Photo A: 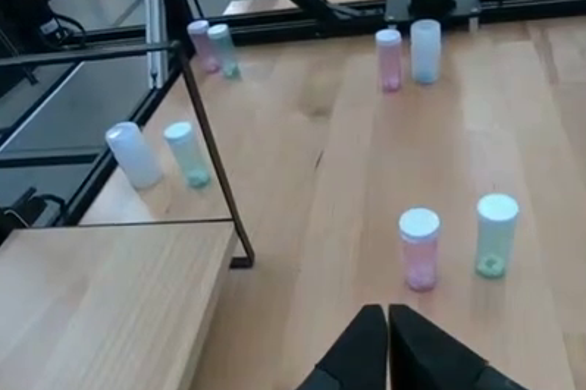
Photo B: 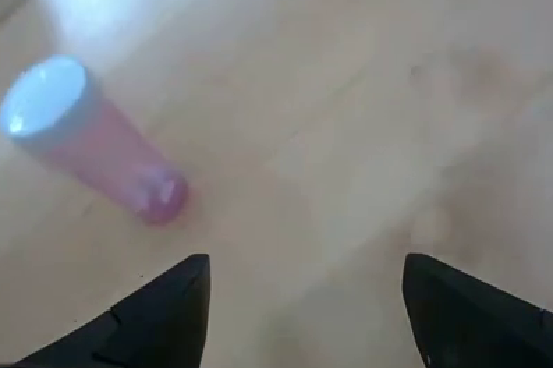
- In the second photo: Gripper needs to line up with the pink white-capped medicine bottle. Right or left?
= left
